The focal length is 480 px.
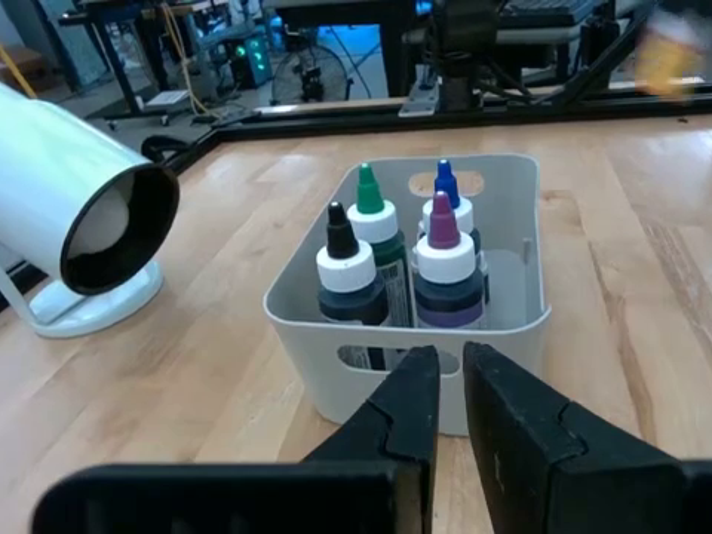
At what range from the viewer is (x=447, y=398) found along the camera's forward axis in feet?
0.757

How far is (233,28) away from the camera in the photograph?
170.95 inches

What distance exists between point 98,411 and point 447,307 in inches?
9.46

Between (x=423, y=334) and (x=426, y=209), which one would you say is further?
(x=426, y=209)

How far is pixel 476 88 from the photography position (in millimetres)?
654

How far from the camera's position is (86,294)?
364 millimetres

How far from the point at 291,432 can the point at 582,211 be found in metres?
0.322

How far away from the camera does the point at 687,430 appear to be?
232 mm

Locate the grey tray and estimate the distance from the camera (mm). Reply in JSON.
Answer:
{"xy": [324, 377], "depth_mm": 249}

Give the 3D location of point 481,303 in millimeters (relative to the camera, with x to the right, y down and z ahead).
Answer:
(63, 18, 237)

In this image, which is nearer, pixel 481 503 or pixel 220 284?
pixel 481 503

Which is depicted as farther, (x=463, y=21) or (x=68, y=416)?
(x=463, y=21)

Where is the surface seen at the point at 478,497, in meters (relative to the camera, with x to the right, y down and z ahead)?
(0.059, 0.111, 0.225)

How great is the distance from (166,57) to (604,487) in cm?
488.9

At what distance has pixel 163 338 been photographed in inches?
14.77

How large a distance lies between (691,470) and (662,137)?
2.069 ft

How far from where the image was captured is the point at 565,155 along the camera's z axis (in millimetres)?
536

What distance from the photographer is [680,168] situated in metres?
0.464
